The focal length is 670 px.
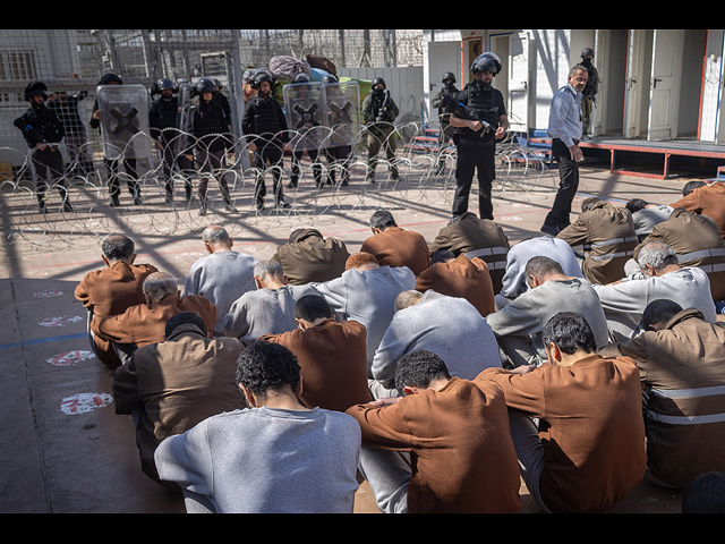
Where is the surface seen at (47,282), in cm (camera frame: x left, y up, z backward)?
(314, -11, -671)

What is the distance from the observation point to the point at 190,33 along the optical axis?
43.3 ft

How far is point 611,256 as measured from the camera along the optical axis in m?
5.50

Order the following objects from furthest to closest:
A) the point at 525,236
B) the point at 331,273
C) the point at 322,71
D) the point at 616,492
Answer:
the point at 322,71
the point at 525,236
the point at 331,273
the point at 616,492

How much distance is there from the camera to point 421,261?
16.6ft

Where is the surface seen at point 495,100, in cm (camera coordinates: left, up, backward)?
(-154, 198, -778)

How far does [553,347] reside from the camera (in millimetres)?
2900

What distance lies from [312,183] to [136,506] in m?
9.73

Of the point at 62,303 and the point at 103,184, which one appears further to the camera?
the point at 103,184

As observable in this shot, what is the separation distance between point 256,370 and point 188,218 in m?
7.47

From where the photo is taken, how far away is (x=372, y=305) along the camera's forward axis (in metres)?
4.11

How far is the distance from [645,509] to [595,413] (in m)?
0.70

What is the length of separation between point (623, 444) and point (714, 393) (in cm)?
53

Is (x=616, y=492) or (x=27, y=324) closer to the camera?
(x=616, y=492)

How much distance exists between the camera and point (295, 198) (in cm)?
1033

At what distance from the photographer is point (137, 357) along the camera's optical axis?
3133 mm

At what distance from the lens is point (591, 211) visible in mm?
5562

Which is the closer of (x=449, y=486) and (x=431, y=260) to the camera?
(x=449, y=486)

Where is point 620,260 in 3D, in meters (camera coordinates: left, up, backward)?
(-2.11, 0.10, -5.50)

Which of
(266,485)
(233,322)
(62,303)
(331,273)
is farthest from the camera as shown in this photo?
(62,303)

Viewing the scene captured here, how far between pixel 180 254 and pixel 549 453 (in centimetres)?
565

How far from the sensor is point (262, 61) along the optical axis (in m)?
19.8

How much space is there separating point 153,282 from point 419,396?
2.05 meters
